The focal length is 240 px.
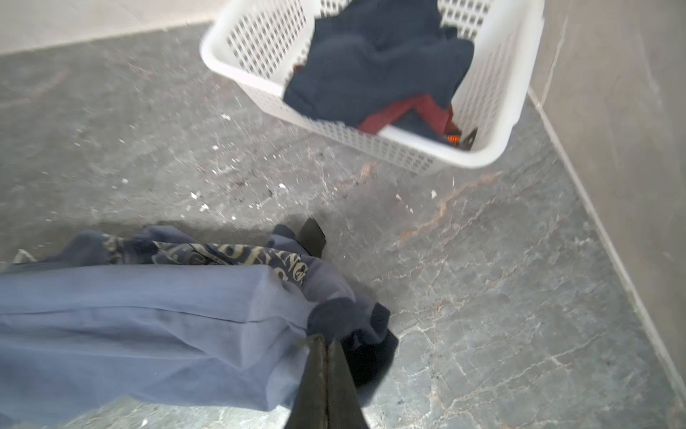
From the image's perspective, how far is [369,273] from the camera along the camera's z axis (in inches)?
11.83

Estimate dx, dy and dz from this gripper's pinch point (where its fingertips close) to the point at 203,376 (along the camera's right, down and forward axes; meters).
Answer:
(-0.113, 0.087, 0.124)

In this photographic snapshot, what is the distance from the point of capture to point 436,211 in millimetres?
322

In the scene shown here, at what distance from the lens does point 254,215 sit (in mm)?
331

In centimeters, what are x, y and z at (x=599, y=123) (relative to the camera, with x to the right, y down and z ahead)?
(37.4, -11.7, 33.3)

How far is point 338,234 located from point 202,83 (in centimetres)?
33.7

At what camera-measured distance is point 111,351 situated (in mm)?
206

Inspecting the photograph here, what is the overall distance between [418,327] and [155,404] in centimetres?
30.6

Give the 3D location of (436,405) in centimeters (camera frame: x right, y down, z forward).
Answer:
(11.4, 19.0, 25.6)

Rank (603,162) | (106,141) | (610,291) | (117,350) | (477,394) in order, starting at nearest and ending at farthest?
(117,350), (477,394), (610,291), (603,162), (106,141)

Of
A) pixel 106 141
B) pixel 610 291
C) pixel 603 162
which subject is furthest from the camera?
pixel 106 141

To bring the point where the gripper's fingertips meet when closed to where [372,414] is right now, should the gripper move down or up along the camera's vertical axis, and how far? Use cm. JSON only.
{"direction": "down", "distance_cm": 15.0}

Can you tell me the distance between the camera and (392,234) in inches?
12.39

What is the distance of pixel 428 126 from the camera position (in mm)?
226

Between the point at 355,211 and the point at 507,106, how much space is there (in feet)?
0.633

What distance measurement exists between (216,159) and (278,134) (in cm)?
9.9

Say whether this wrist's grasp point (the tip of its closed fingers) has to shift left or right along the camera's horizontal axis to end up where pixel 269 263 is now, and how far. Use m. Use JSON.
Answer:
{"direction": "left", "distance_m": 0.064}

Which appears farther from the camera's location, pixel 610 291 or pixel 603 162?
pixel 603 162

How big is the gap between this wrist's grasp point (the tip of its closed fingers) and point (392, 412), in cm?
22.8

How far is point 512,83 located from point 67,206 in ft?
1.929

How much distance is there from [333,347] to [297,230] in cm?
23.9

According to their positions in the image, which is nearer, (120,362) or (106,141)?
(120,362)

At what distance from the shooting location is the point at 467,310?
28.2 cm

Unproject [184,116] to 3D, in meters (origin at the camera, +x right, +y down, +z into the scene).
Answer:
(-0.234, -0.148, 0.389)

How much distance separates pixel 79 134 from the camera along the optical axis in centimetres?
38.9

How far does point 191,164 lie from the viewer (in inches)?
14.21

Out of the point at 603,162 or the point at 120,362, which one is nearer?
the point at 120,362
